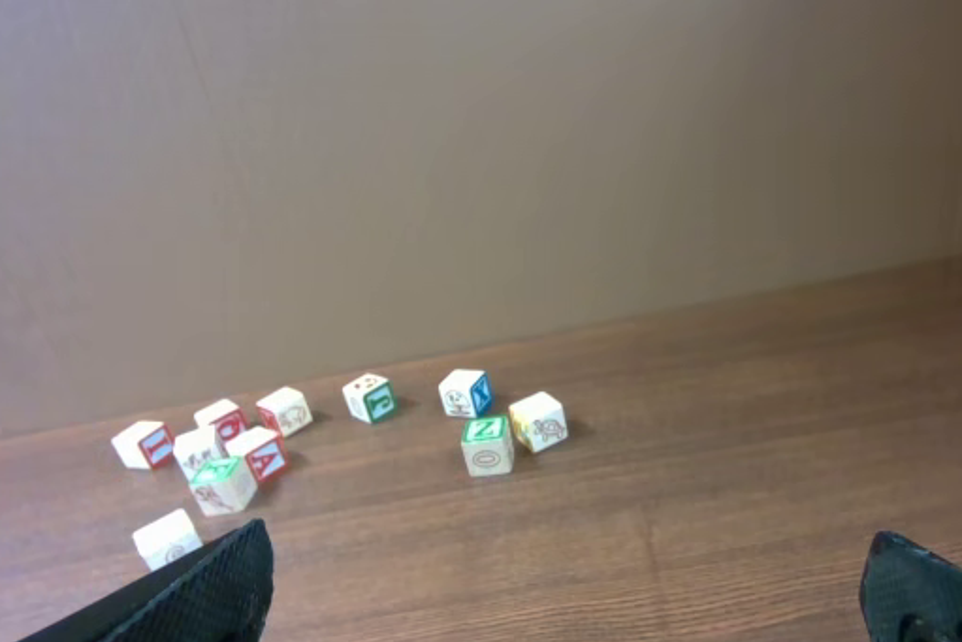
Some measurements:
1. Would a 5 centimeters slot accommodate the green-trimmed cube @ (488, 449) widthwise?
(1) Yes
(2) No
1
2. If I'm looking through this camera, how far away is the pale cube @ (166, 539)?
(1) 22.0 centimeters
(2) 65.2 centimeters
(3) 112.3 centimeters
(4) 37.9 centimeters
4
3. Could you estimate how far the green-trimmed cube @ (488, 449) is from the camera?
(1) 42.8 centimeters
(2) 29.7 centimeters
1
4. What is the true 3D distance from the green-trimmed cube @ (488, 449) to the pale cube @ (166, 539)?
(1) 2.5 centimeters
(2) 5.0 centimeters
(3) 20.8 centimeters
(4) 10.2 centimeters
3
